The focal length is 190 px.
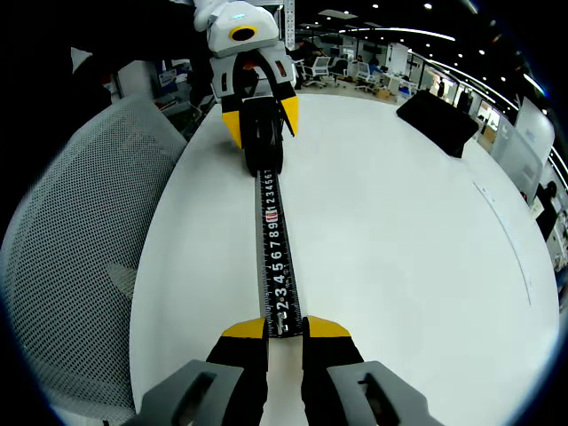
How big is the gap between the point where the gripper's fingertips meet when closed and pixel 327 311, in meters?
0.03

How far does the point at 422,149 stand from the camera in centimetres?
28.3

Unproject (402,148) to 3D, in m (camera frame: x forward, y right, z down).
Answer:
(0.274, 0.213, -0.140)

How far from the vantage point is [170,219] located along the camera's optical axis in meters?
0.19

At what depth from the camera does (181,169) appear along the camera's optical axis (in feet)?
0.79

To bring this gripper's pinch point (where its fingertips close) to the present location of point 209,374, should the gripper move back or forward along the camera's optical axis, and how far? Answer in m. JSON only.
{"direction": "back", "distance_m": 0.080}

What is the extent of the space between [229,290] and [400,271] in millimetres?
153

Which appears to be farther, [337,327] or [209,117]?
[209,117]

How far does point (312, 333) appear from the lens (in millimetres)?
82

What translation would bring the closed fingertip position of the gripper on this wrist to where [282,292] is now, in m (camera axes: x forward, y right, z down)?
(0.003, -0.006, -0.014)

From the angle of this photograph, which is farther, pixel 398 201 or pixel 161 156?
pixel 161 156

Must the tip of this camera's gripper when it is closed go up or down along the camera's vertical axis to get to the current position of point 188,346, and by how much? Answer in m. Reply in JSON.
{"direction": "down", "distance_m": 0.034}

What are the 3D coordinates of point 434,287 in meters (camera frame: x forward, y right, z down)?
(0.135, 0.146, 0.060)

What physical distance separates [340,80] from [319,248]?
15.086ft

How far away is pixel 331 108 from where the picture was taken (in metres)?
0.37

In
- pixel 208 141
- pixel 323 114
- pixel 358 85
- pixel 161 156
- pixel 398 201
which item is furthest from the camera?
pixel 358 85

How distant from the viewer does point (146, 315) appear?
0.401ft

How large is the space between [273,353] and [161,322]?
10.0cm

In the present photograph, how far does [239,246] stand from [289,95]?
19.0 centimetres

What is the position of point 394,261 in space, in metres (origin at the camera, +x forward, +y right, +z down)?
(0.154, 0.102, 0.034)

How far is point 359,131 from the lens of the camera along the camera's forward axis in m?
0.30

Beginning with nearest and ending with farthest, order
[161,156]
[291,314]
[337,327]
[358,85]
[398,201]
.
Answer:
[337,327] < [291,314] < [398,201] < [161,156] < [358,85]

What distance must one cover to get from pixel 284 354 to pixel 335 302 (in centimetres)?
5.6

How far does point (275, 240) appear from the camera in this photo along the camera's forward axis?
15.8cm

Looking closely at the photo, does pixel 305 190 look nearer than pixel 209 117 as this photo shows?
Yes

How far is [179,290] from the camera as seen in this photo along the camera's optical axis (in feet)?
0.46

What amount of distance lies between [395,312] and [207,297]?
6.22 inches
